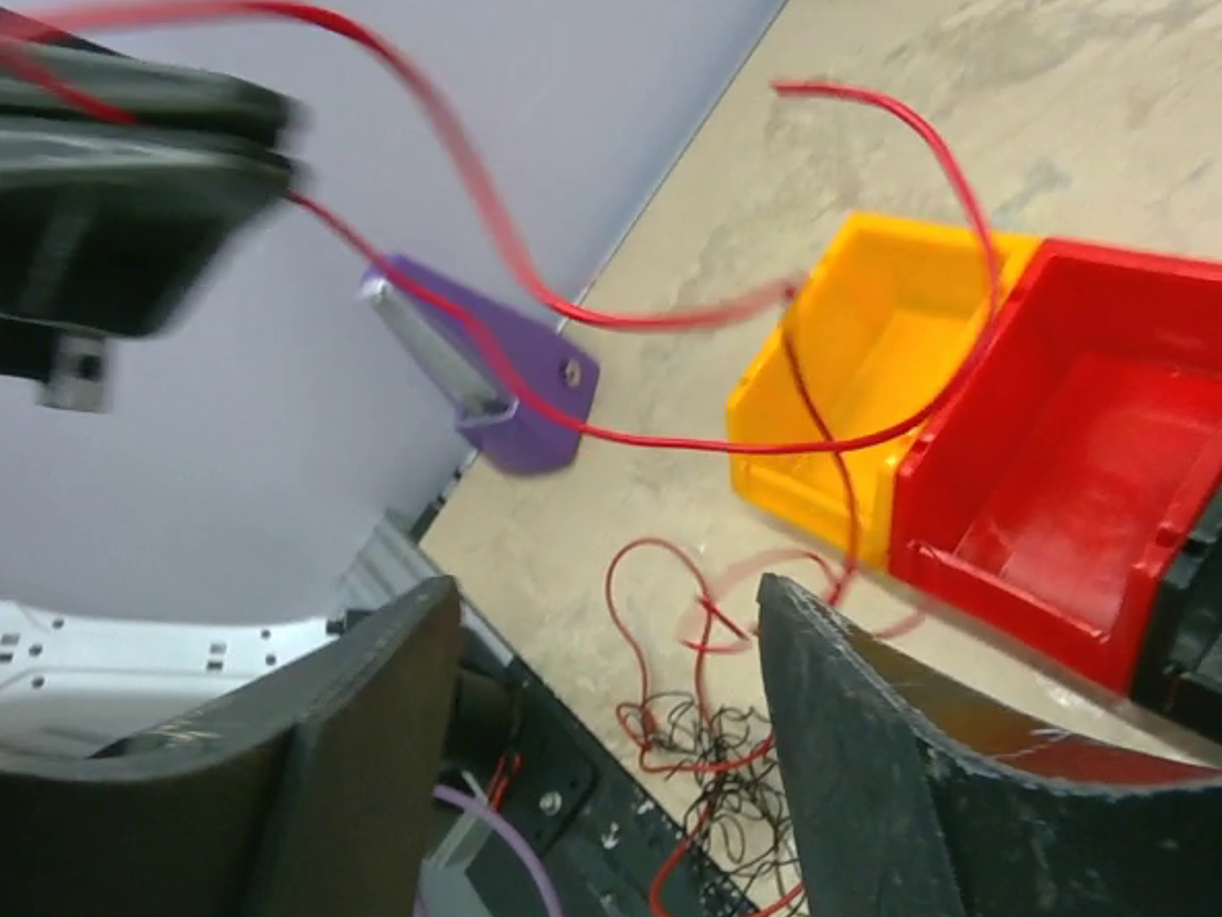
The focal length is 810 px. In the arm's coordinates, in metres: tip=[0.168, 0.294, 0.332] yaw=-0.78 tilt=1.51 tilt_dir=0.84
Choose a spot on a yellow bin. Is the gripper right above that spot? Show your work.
Yellow bin: pixel (887, 318)
Going straight down, the gripper lands at: (1054, 866)
Error right in the picture ~ 0.000 m
Error up in the picture ~ 0.325 m
Picture right, in the arm's axes = (cos(yaw), sin(yaw)) = (cos(-0.78), sin(-0.78)) = (0.711, -0.703)
Picture up, in the arm's axes = (-sin(yaw), cos(yaw)) = (0.703, 0.711)
Move = error right * picture right + error up * picture up = 0.000 * (0.711, -0.703) + 0.325 * (0.703, 0.711) = (0.228, 0.231) m
Goal = tip + move = (0.168, 0.294) + (0.228, 0.231) = (0.396, 0.525) m
Length of the move = sqrt(0.228**2 + 0.231**2) = 0.325 m
Lined up (within 0.02 m)? 0.325 >= 0.02, so no
